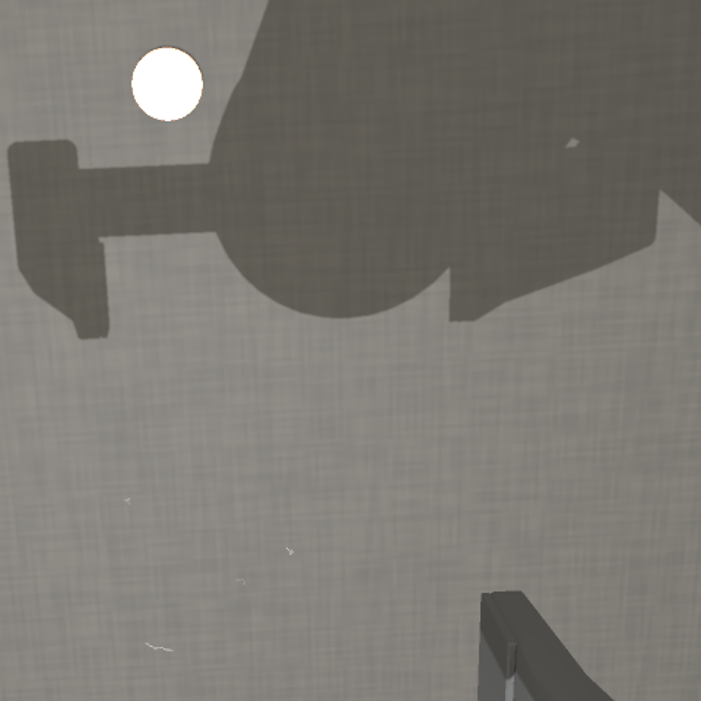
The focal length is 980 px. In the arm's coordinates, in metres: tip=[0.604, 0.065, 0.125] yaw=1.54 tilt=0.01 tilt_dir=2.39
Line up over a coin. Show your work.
Coin: at (167, 83)
Spot straight below the gripper: (213, 387)
Gap right in the image ≈ -0.010 m
Gap up in the image ≈ 0.098 m
Image right, in the arm's axes = (cos(yaw), sin(yaw)) = (cos(1.54), sin(1.54)) = (0.031, 1.000)
Image up, in the arm's axes = (-sin(yaw), cos(yaw)) = (-1.000, 0.031)
Move = gap right · image right + gap up · image up = -0.010 · (0.031, 1.000) + 0.098 · (-1.000, 0.031) = (-0.098, -0.007) m
New position = tip + move = (0.604, 0.065) + (-0.098, -0.007) = (0.506, 0.058) m
Distance to move = √((-0.098)² + (-0.007)²) = 0.098 m
Lined up before the move (within 0.02 m)? 0.098 ≥ 0.02, so no
